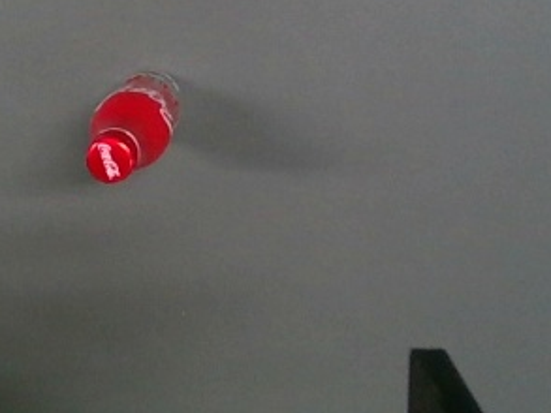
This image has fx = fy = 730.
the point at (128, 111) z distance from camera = 439 millimeters
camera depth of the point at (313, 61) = 572 millimeters
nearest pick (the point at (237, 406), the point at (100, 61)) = the point at (100, 61)
